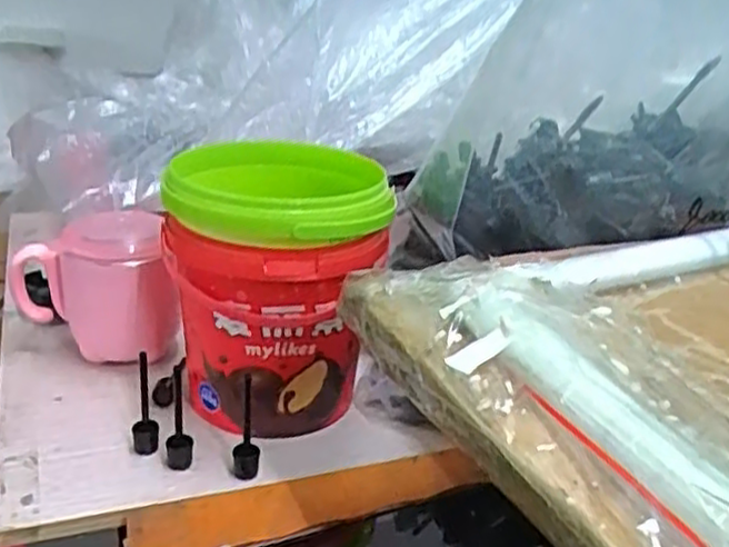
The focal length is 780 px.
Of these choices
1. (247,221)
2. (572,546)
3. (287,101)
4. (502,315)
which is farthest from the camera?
(287,101)

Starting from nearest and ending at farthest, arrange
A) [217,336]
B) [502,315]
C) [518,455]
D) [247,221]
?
[518,455]
[502,315]
[247,221]
[217,336]

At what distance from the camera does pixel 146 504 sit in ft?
1.36

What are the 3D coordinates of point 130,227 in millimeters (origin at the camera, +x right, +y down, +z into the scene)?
(-155, -31, 518)

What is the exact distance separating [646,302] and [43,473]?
330mm

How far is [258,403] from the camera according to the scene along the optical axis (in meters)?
0.46

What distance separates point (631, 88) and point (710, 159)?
16.3 cm

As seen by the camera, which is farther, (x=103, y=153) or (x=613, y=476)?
(x=103, y=153)

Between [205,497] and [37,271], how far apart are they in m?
0.27

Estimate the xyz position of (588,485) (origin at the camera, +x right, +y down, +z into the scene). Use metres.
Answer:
(0.066, 0.063, 0.232)

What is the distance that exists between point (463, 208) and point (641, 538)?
254 millimetres

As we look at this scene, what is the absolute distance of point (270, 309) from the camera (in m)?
0.43

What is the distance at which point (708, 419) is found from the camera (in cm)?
26.1

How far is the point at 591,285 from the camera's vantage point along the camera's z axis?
1.133ft

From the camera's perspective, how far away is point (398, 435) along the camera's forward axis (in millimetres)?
487

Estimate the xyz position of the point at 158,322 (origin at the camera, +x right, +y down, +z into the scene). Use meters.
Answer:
(-0.141, 0.034, 0.535)

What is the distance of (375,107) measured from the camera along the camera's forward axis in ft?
1.83

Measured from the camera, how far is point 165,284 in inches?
20.07

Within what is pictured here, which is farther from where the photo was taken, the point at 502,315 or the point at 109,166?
the point at 109,166

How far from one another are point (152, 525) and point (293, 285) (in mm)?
144

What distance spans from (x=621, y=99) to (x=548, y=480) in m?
0.42

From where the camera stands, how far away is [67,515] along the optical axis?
0.40 m
